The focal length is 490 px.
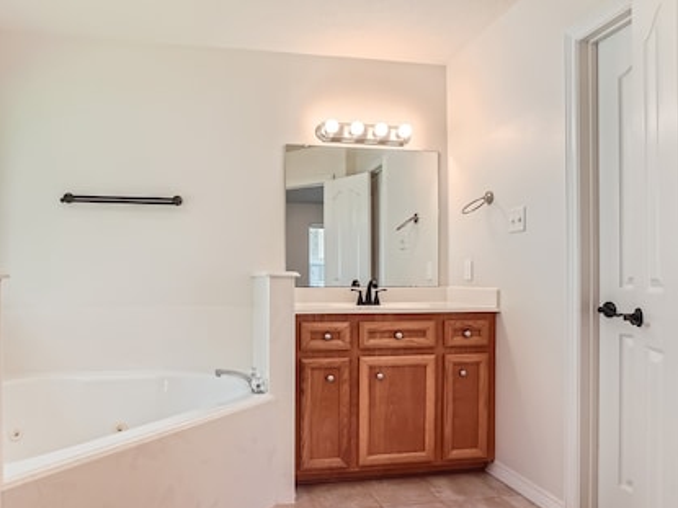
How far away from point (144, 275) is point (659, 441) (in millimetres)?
2346

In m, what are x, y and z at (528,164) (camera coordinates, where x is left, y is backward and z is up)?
(-0.85, -2.37, 0.41)

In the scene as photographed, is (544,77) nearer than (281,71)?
Yes

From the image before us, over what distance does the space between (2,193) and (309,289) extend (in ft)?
5.76

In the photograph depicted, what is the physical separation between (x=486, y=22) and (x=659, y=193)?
1511 millimetres

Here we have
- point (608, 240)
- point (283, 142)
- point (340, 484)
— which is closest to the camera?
point (608, 240)

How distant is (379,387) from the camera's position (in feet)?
7.98

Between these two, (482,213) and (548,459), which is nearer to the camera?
(548,459)

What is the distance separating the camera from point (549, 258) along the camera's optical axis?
2224 mm

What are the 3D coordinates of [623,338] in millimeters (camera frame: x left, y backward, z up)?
(-1063, -1977, -326)

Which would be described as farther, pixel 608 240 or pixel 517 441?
pixel 517 441

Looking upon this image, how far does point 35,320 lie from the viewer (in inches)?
96.0

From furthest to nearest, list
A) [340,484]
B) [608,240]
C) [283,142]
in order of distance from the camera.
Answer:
[283,142] → [340,484] → [608,240]

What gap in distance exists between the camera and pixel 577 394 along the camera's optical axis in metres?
2.07

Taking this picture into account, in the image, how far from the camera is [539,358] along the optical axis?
2.29m

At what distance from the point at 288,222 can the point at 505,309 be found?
4.16 feet

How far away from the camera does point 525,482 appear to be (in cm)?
237

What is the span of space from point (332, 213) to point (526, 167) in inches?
42.5

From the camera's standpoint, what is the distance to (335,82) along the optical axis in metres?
3.00

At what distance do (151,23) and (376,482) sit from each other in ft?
8.58

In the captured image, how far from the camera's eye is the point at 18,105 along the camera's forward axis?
97.1 inches

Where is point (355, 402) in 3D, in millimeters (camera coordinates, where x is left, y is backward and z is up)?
(-70, -2396, -730)

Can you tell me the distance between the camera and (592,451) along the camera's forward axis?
2.07m
